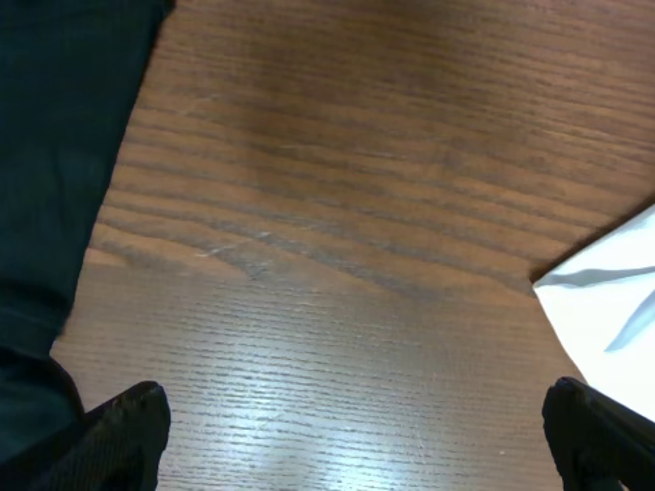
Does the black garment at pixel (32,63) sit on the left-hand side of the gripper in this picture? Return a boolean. true
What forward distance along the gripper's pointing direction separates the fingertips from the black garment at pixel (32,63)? ~5.9in
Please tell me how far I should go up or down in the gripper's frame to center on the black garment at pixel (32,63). 2.3in up
